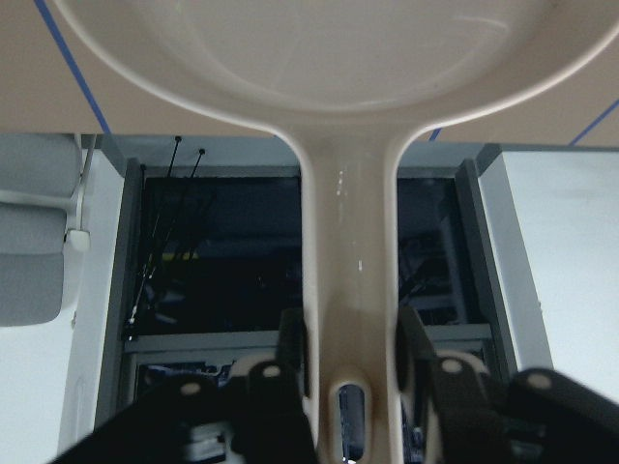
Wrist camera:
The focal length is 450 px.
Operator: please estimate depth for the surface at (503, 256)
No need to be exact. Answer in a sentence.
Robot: From where the picture was taken, the surface at (503, 256) is about 1490 mm away.
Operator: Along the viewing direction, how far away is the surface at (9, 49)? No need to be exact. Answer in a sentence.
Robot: Judging by eye, the surface at (9, 49) is 454 mm from the camera.
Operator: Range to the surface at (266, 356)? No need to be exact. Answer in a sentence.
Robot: The camera sees the surface at (266, 356) at a depth of 115 mm.
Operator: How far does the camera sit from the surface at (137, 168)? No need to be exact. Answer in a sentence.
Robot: The surface at (137, 168) lies at roughly 1538 mm from the camera.
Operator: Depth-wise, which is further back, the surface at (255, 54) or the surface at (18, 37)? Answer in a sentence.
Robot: Between the surface at (255, 54) and the surface at (18, 37), the more distant from the lens is the surface at (18, 37).
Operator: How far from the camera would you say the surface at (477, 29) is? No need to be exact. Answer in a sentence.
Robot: The distance from the camera to the surface at (477, 29) is 175 mm.
